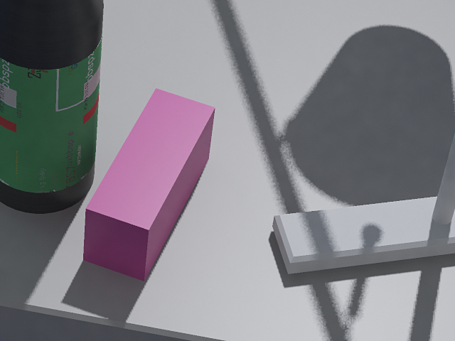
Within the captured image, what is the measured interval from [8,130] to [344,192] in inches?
6.82

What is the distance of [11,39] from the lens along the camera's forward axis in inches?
29.41

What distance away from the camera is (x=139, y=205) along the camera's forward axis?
787mm

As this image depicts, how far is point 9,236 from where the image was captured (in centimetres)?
81.4

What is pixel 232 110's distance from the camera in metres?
0.89

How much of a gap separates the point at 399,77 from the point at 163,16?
131mm

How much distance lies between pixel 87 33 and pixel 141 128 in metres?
0.08

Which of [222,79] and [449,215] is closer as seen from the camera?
[449,215]

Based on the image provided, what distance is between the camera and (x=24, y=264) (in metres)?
0.80

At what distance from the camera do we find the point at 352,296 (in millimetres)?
809

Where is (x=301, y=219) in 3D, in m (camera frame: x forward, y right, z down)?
(0.823, 0.035, 0.024)

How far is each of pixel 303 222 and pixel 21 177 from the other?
0.14 metres

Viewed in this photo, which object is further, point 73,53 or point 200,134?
point 200,134

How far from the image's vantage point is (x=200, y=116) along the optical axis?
82.9 cm

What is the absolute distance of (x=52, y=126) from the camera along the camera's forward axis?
784mm

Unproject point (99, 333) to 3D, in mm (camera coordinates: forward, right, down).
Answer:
(792, -59, 75)

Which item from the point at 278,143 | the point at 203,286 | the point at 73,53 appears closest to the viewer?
the point at 73,53
